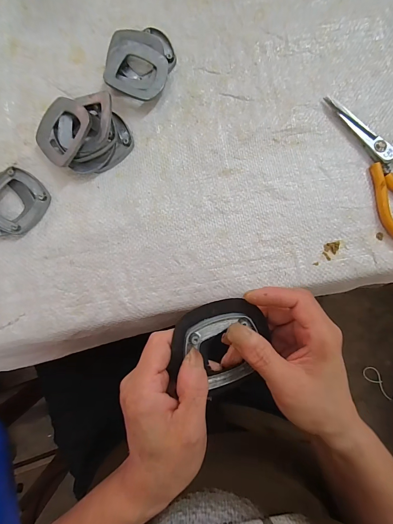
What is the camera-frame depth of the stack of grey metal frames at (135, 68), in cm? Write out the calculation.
Edges: (146, 28), (145, 101)
Real size parallel to the image plane ≈ 7.8 cm
Size in pixels = √((146 − 145)² + (101 − 28)²) = 73 px
Focal length ≈ 270 px
Distance from the camera = focal length × real size ÷ size in pixels = 270 × 7.8 ÷ 73 = 28.8 cm
